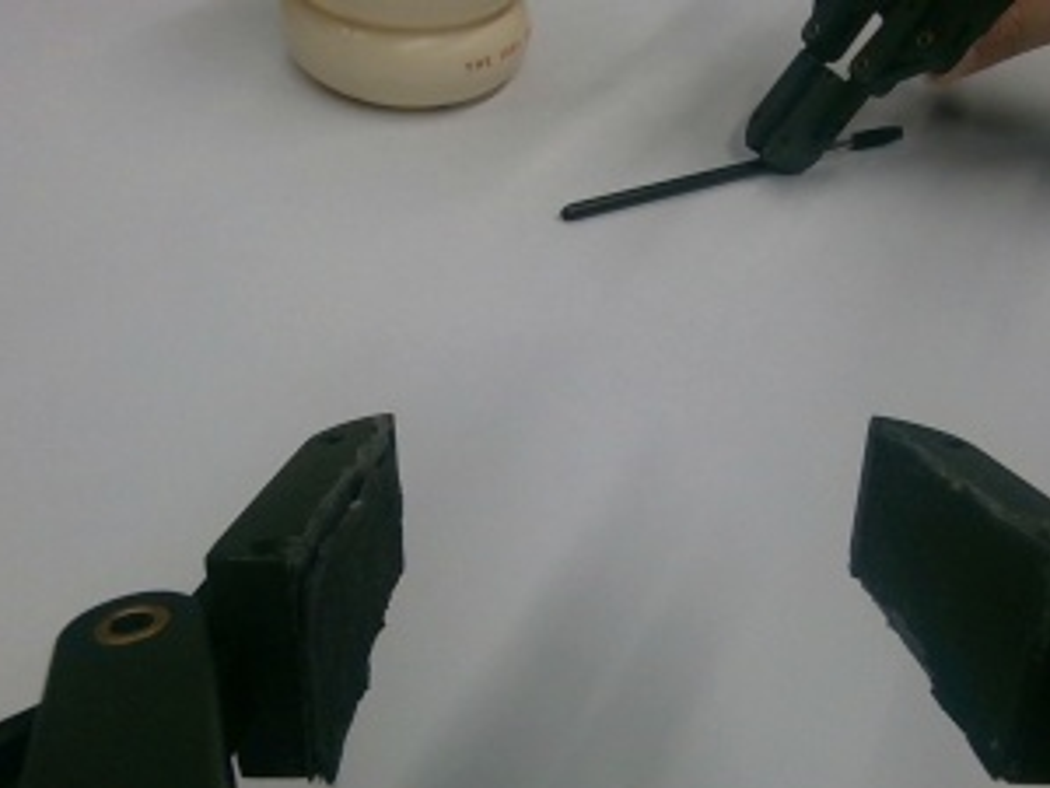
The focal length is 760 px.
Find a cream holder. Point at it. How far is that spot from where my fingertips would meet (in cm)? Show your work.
Where the fingertips would meet: at (628, 471), depth ≈ 11.4 cm
Cream holder: at (407, 54), depth ≈ 28.4 cm
Ahead = object depth - fingertip depth = 28.4 - 11.4 = 17.0 cm
Right of the fingertips ≈ -6.8 cm
Down from the fingertips ≈ -14.5 cm
Total distance = sqrt(ahead^2 + right^2 + down^2) = sqrt(17.0^2 + (-6.8)^2 + (-14.5)^2) = 23.4 cm
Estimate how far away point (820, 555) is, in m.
0.207
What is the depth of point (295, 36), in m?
0.293
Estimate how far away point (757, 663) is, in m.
0.186
